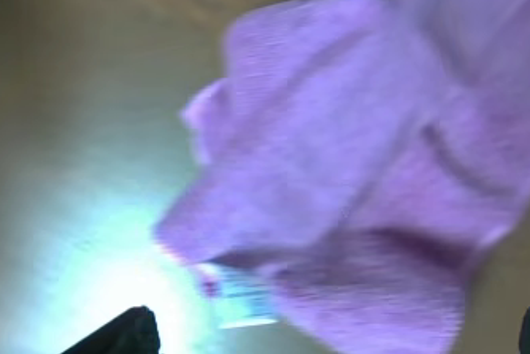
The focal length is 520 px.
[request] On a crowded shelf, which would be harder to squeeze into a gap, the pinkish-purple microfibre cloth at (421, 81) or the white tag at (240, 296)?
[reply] The pinkish-purple microfibre cloth.
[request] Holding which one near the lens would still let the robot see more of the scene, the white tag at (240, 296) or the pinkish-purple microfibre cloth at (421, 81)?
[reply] The white tag.
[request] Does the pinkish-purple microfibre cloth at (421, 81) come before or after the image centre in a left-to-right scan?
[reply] After.
